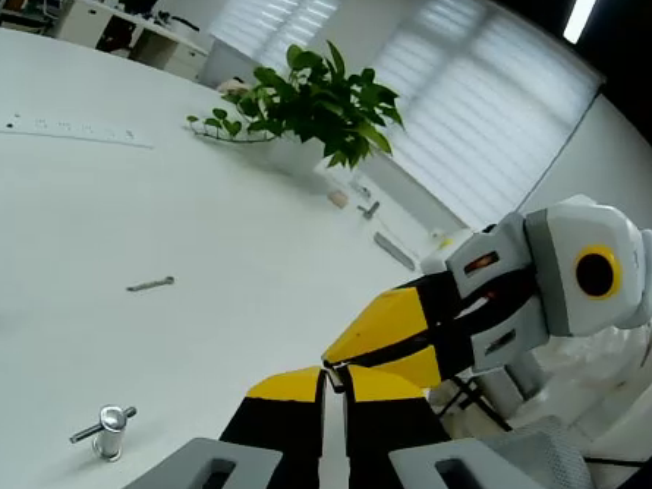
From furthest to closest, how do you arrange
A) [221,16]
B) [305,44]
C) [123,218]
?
1. [221,16]
2. [305,44]
3. [123,218]

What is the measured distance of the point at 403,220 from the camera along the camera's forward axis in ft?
4.634

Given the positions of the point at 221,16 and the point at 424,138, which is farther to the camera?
the point at 221,16

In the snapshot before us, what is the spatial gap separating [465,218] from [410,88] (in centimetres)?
114.4

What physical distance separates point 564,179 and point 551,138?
336mm

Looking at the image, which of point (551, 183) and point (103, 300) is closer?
point (103, 300)

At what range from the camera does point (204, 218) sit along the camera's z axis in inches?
15.44

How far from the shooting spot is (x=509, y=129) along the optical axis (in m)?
1.970

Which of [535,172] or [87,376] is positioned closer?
[87,376]

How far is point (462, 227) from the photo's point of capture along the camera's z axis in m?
2.178

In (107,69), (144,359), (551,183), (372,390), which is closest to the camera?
(372,390)

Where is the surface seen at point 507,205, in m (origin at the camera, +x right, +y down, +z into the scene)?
(1.369, -0.282, 2.039)

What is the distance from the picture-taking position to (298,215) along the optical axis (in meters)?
0.622

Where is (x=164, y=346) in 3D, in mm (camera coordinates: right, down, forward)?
(-127, 81, 212)

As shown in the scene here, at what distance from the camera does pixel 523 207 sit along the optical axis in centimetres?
198.8

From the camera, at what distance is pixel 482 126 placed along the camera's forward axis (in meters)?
2.052

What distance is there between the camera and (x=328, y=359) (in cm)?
12.5

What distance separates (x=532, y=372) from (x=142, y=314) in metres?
2.166

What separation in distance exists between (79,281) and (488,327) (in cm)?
28.8

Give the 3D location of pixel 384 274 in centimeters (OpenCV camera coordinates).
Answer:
(13.1, 6.7, 68.2)

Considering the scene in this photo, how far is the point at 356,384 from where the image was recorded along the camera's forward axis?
9.3 centimetres

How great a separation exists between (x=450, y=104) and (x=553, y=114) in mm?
878

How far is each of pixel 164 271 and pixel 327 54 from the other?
2.887 m
